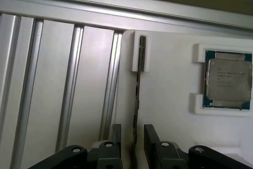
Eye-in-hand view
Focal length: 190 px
Edge to edge, the square processor @ (229,83) spans 4.3 cm.
The ram @ (135,100) appears at a camera distance of 17.5 cm.
The depth of the square processor @ (229,83) is 17.2 cm.
